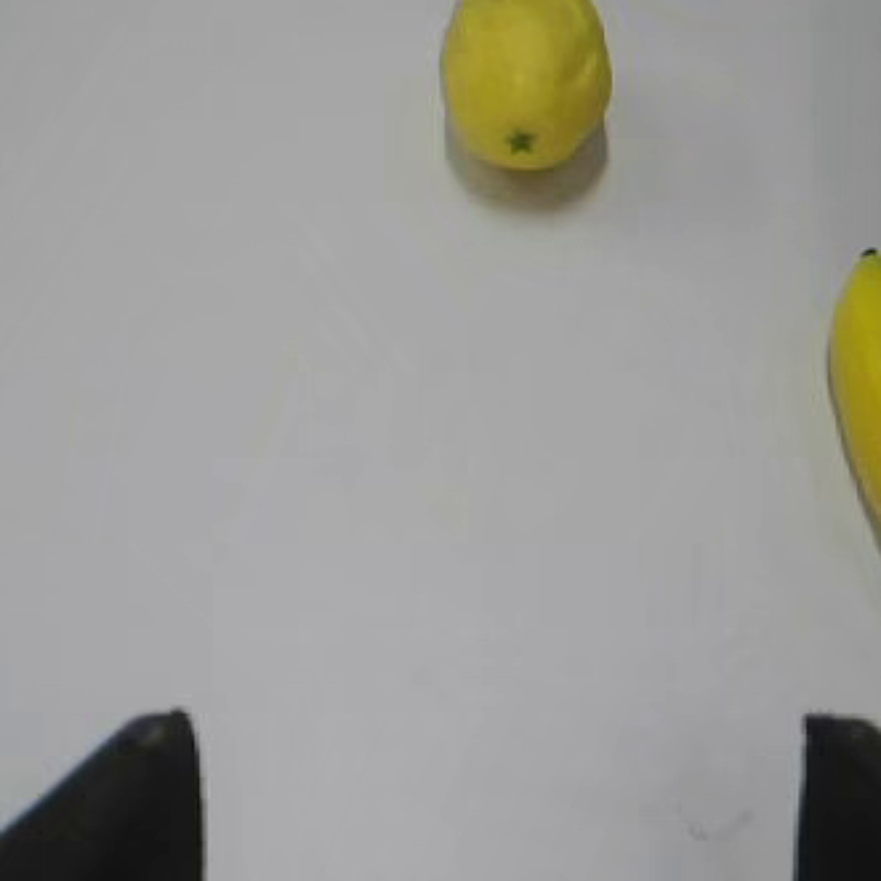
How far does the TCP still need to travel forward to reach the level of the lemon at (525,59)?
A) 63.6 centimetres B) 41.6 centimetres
B

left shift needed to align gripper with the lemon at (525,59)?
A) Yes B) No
B

